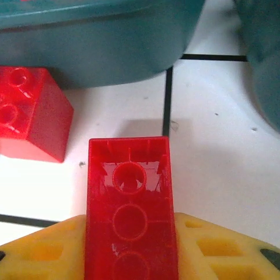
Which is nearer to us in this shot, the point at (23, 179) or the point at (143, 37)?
point at (143, 37)
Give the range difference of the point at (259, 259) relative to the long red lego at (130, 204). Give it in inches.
-0.9
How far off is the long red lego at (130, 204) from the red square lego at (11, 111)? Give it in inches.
2.2
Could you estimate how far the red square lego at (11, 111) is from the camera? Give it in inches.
3.3
